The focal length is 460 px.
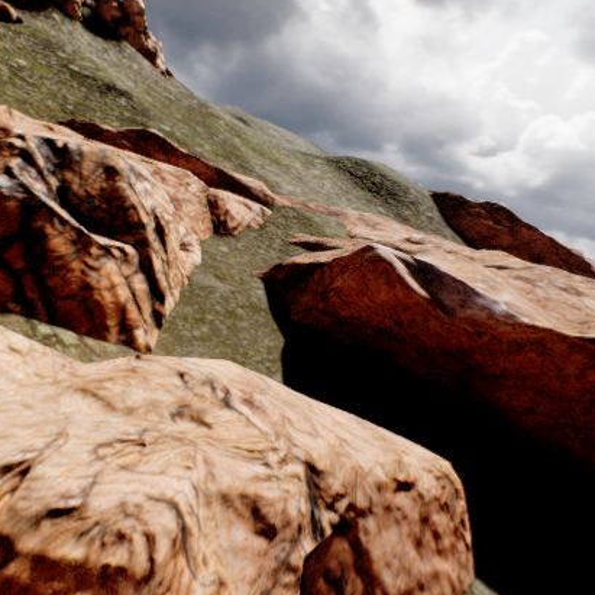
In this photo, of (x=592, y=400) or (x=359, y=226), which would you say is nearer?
(x=592, y=400)

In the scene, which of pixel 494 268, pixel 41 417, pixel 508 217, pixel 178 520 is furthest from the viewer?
pixel 508 217

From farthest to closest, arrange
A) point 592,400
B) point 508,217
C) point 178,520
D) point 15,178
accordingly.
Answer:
point 508,217 > point 592,400 > point 15,178 > point 178,520

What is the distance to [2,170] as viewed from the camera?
15.2 meters

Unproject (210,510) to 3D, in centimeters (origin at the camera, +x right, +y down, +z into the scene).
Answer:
(-175, 420, 990)

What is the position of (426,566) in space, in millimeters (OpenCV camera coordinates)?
(3613, 7448, 14146)

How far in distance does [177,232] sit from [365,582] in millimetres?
16995

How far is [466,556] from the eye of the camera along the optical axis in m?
15.6

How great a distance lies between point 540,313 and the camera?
2447cm

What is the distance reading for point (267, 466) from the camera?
11.5 m

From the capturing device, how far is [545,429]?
22721mm

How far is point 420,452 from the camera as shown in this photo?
16831 millimetres

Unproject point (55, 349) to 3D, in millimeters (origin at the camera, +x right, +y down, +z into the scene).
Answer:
(-7507, 1543, 14584)

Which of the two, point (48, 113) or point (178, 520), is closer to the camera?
point (178, 520)

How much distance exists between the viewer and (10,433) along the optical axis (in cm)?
964

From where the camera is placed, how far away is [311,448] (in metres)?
13.2

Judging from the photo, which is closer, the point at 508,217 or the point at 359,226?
the point at 359,226

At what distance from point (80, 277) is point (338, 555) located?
11668 mm

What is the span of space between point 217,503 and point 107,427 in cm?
302

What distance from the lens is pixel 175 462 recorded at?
1003cm

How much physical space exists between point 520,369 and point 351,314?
796 centimetres

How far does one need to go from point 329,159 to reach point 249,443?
60486 mm

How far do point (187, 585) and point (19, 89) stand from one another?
1680 inches
